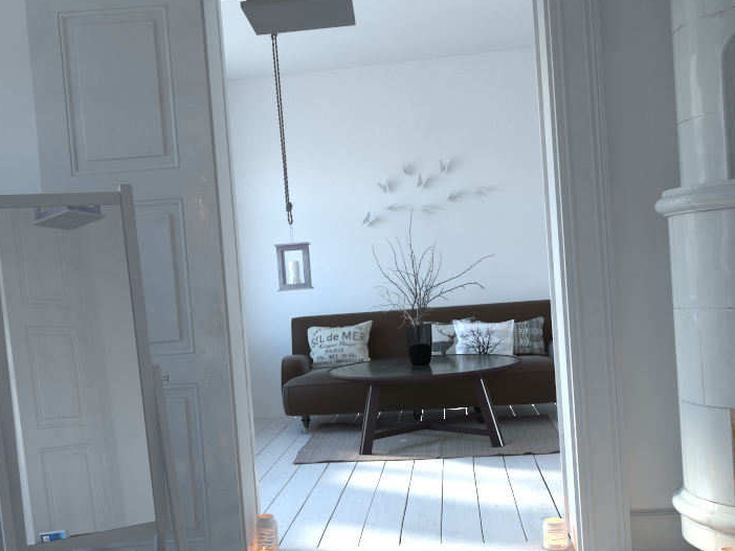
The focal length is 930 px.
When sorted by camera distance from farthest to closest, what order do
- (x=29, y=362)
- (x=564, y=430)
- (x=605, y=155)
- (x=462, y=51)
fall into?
(x=462, y=51) > (x=564, y=430) > (x=605, y=155) > (x=29, y=362)

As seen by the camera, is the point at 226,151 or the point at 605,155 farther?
the point at 226,151

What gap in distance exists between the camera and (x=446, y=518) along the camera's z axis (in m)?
4.24

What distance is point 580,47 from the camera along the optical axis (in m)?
3.49

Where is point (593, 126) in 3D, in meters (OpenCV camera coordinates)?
(0.82, -0.54, 3.48)

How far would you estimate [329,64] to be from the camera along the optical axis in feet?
24.4

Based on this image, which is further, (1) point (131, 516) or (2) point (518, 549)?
(2) point (518, 549)

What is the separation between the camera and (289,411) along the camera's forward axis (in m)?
6.73

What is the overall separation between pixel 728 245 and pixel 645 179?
0.61 m

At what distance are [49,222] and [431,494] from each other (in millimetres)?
2583

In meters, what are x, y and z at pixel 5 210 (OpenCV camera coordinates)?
(-1.12, -0.20, 2.82)

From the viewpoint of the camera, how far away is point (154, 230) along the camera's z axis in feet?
11.6

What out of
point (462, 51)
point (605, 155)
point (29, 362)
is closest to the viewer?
point (29, 362)

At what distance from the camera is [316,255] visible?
7.64 meters

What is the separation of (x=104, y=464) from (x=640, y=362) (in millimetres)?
1982

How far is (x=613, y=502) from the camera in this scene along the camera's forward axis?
3486mm

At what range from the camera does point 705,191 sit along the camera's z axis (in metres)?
3.00

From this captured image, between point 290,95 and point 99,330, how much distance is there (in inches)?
197

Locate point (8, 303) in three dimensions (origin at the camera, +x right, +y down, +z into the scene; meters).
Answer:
(-1.10, 0.08, 2.79)

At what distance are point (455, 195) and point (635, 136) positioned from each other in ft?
13.2

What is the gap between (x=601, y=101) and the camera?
3.48 m

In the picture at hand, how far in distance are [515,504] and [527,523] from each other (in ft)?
1.10

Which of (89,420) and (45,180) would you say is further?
(45,180)
